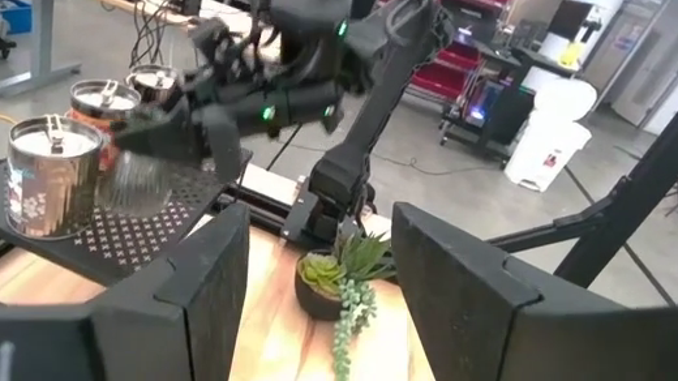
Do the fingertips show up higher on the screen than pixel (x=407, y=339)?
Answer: yes
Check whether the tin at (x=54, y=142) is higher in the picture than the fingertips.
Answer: yes
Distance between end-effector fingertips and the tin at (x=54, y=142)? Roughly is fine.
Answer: approx. 0.34 metres
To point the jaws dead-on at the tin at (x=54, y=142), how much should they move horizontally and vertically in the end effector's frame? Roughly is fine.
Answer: 0.22 metres left and 0.06 metres down
